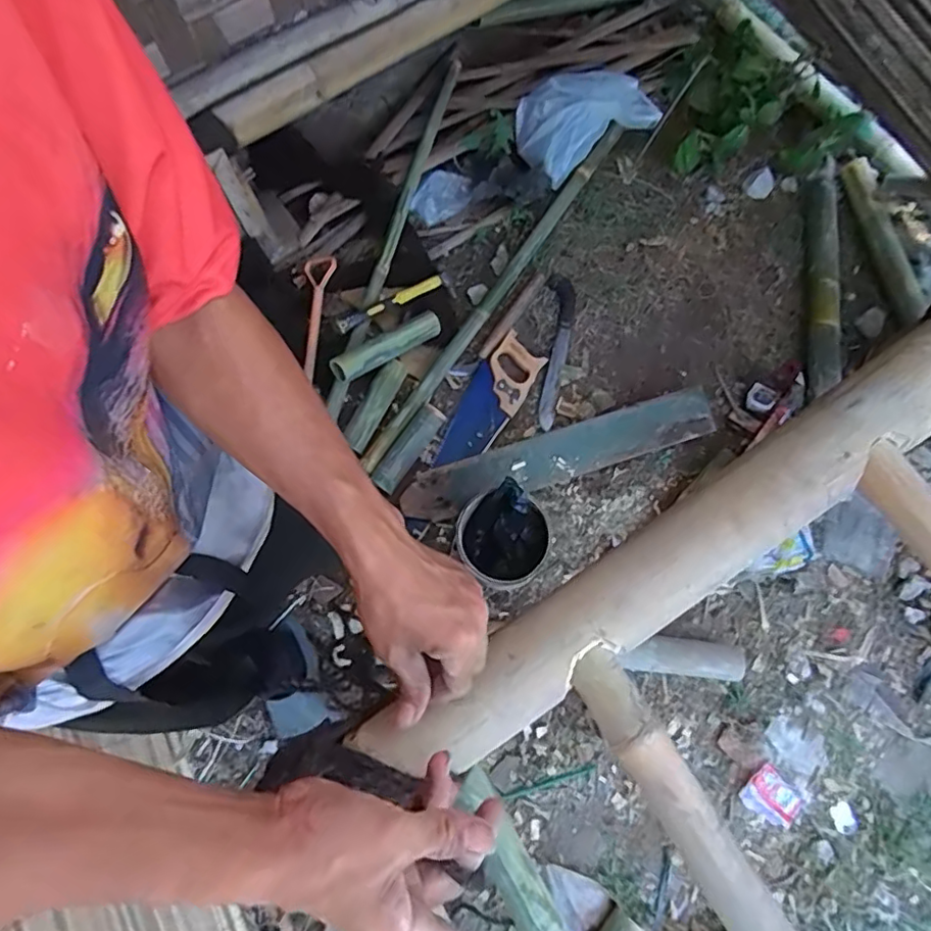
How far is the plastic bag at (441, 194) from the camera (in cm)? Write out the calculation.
Endpoints: (412, 198), (471, 198)
Real span: about 15.4 cm
Span in pixels = 471 - 412 = 59 px
Focal length: about 590 px
Distance = focal length * real span / span in pixels = 590 * 15.4 / 59 = 154.0 cm
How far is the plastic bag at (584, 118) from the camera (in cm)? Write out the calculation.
Endpoints: (518, 154), (636, 80)
Real span: about 35.8 cm
Span in pixels = sqrt((636 - 518)^2 + (154 - 80)^2) = 139 px
Distance = focal length * real span / span in pixels = 590 * 35.8 / 139 = 152.0 cm
